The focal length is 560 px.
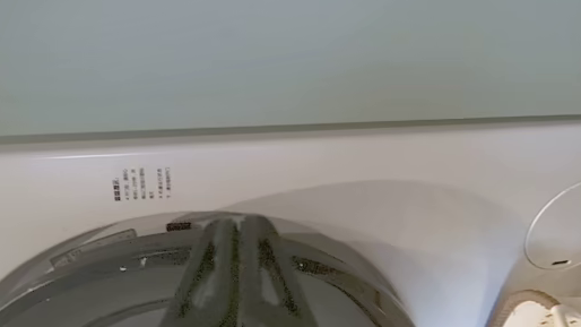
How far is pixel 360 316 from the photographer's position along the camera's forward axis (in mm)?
504

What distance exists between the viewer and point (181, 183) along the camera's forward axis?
43.3 centimetres

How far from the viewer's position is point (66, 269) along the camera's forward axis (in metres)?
0.423

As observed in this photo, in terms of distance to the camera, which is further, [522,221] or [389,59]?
[522,221]

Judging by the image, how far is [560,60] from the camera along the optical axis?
1.488 ft

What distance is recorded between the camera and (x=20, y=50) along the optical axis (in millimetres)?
355

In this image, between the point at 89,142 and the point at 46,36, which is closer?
the point at 46,36

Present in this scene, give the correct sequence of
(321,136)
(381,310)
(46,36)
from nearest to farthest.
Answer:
1. (46,36)
2. (321,136)
3. (381,310)

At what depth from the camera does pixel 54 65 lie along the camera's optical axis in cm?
36.4

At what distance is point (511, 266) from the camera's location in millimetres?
567

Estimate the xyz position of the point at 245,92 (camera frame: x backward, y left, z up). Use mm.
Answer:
(-407, 34, 52)

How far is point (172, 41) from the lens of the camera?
37.5 centimetres

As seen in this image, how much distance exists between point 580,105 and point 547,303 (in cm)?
17.8

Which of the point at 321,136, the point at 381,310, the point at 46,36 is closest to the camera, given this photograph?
the point at 46,36

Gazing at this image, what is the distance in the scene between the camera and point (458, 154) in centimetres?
47.9

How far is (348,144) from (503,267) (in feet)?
0.770

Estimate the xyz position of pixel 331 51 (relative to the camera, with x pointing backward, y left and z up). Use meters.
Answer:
(-0.406, -0.029, 0.081)

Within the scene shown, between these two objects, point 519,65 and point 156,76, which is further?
point 519,65

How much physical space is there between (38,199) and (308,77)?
0.226 metres

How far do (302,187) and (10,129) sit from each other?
229 millimetres

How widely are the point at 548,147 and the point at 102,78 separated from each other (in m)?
0.378

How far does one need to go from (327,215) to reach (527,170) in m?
0.183

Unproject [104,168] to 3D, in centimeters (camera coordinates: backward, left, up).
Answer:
(-41.0, 14.2, -0.4)
